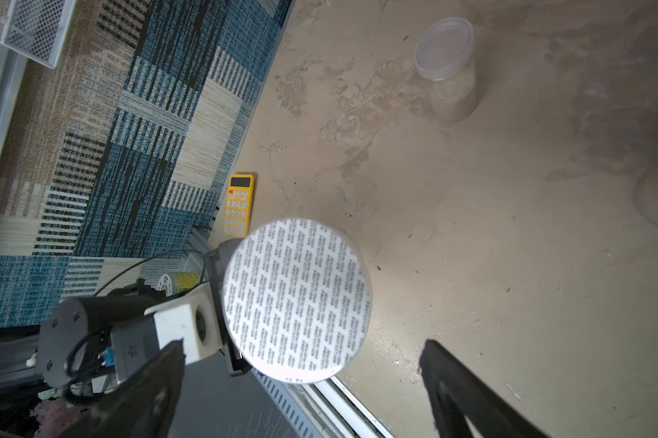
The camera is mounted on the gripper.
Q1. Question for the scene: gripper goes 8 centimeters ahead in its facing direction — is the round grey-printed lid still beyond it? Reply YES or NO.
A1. NO

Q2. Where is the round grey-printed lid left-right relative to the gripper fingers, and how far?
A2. left by 0.5 centimeters

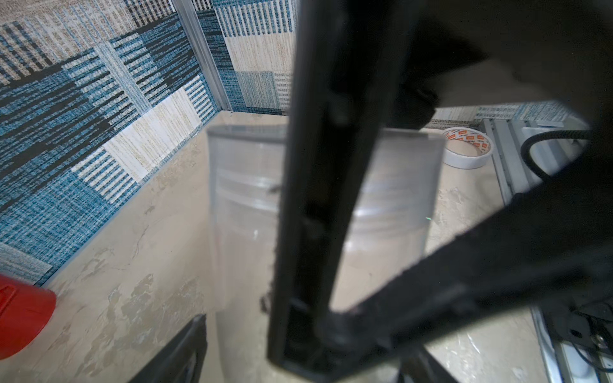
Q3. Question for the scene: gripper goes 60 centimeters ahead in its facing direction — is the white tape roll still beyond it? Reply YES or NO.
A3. NO

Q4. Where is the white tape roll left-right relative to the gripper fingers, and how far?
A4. right by 28.8 centimeters

